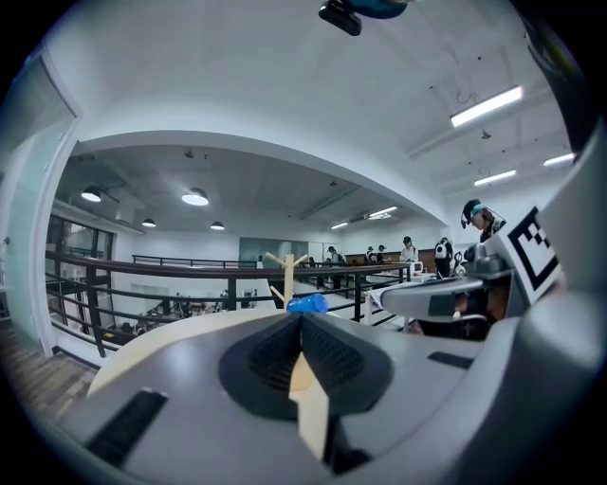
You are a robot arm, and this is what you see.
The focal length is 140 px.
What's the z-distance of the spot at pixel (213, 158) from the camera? 2.651 metres
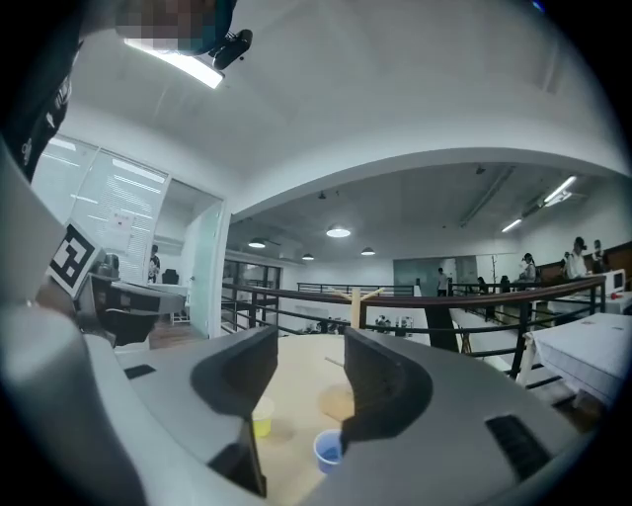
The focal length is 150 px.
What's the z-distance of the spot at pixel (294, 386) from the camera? 0.384 metres
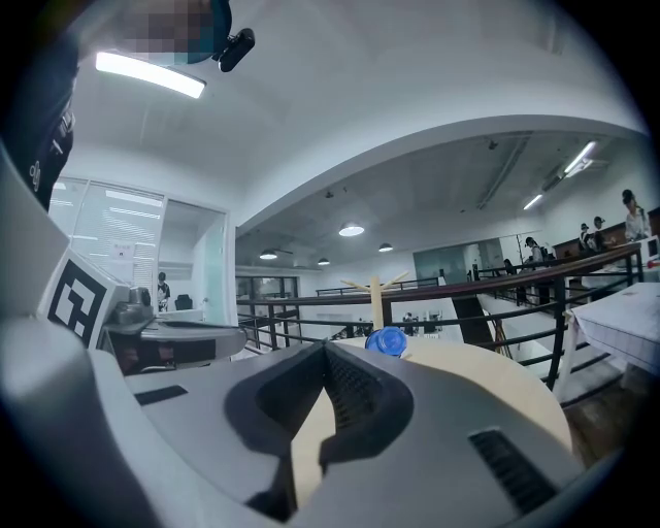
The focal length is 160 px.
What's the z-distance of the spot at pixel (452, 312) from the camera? 3.224 metres
